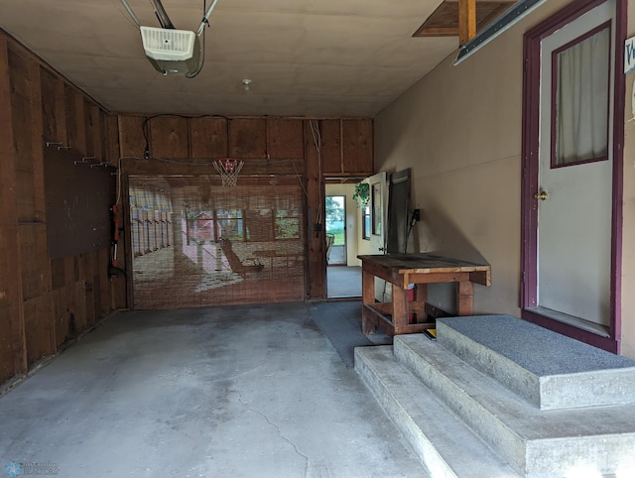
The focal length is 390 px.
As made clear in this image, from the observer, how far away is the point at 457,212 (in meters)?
3.78

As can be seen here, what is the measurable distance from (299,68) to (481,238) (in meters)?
2.54

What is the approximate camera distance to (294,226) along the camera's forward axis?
625 cm

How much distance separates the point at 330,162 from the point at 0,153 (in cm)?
424

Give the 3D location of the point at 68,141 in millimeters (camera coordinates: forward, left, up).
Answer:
(4320, 2738, 1077)

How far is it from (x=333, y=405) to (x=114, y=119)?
5.16m

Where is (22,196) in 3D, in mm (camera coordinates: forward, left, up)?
(3365, 2533, 362)

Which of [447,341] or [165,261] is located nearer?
[447,341]

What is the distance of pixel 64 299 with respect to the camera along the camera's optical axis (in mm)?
4164

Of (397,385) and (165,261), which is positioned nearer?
(397,385)

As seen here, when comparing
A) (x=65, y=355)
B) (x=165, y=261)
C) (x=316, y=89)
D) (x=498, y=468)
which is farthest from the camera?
(x=165, y=261)

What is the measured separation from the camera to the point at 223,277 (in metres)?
6.09

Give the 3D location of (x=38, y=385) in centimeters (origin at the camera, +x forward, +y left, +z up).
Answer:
(315, 225, -118)

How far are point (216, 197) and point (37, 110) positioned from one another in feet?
8.75

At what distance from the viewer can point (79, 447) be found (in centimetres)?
227

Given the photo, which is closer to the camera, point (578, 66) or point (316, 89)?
point (578, 66)

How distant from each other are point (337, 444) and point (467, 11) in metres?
2.81

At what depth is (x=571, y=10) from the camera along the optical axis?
241 cm

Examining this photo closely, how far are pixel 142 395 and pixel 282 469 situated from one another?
1.46 meters

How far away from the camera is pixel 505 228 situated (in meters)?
3.05

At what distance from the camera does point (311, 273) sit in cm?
632

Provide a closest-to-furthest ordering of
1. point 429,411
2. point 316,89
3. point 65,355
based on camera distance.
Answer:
point 429,411, point 65,355, point 316,89

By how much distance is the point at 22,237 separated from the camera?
131 inches
